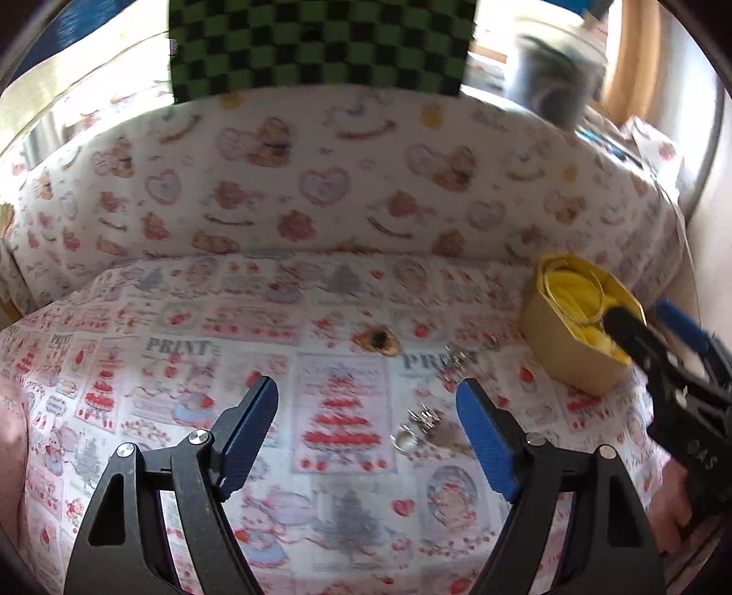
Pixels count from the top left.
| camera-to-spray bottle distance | can't see any spray bottle |
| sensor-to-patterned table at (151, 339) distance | 0.16 metres |
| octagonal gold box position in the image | (572, 353) |
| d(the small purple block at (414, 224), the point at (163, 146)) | no small purple block visible |
